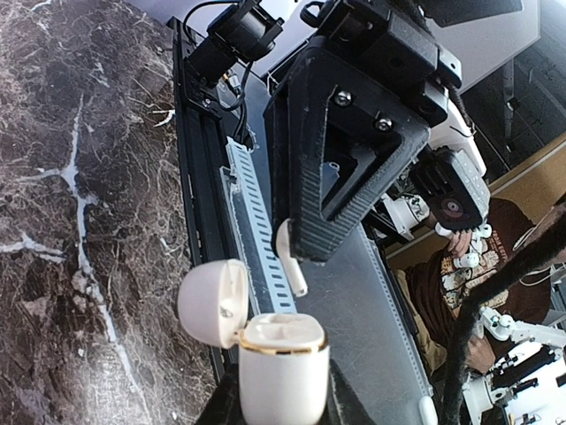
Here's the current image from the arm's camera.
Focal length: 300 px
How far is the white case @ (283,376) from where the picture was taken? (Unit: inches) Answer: 2.3 in
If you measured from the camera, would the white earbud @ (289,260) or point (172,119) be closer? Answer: the white earbud @ (289,260)
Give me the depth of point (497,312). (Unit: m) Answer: 0.666 m
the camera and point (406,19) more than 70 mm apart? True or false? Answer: true
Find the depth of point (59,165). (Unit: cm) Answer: 18.6 cm
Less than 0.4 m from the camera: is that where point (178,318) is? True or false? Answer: true
